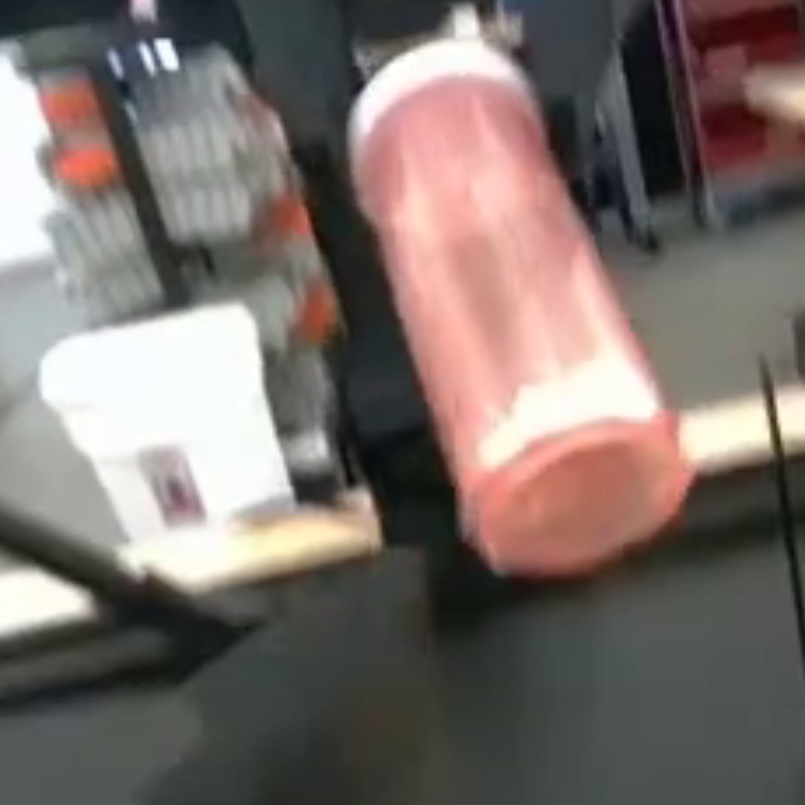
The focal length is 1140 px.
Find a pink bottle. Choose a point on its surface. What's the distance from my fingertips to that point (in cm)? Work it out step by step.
Where the fingertips would meet: pixel (654, 586), depth ≈ 10.9 cm
Pink bottle: pixel (558, 425), depth ≈ 11.5 cm
Ahead = object depth − fingertip depth = 11.5 − 10.9 = 0.6 cm
Right of the fingertips ≈ -0.9 cm
Down from the fingertips ≈ -1.5 cm
Straight-line distance = √(ahead² + right² + down²) = √(0.6² + (-0.9)² + (-1.5)²) = 1.8 cm
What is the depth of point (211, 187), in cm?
256.6
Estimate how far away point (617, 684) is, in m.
0.549
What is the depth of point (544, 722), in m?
0.536
